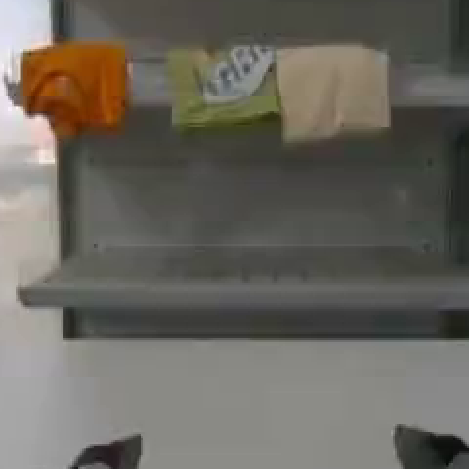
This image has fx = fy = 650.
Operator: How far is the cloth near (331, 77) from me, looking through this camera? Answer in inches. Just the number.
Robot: 43.7
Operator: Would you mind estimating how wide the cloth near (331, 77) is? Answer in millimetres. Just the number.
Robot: 185
